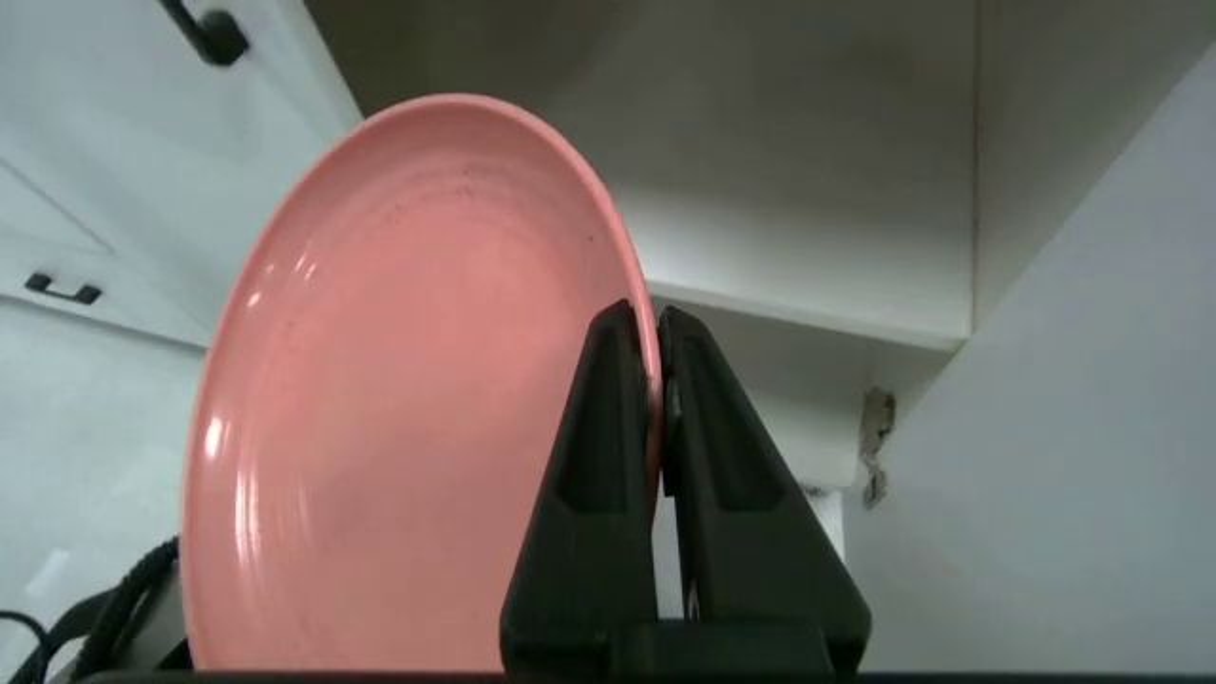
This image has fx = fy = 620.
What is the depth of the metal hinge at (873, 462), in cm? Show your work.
Real span ≈ 9.9 cm
Edges: (868, 508), (881, 391)
Span in pixels = sqrt((881 - 868)^2 + (508 - 391)^2) = 118 px
Depth = focal length * real span / span in pixels = 620 * 9.9 / 118 = 52.0 cm
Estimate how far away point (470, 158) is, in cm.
15.9
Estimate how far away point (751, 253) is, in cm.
41.3
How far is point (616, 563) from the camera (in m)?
0.07
